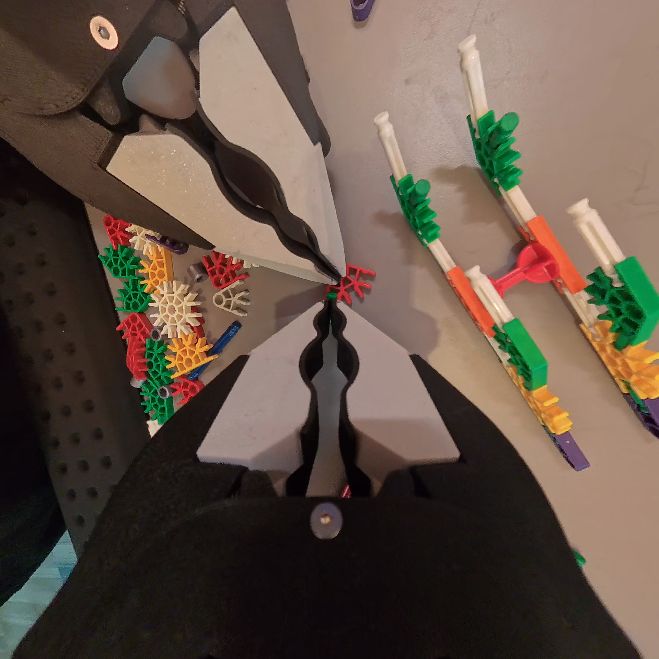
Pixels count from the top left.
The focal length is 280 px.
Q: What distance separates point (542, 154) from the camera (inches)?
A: 5.1
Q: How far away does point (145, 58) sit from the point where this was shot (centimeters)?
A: 8.9
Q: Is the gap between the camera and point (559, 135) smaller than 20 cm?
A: yep
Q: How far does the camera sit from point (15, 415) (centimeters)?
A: 21.2
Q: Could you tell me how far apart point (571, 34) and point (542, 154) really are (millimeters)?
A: 49
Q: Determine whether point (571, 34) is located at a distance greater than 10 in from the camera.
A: nope
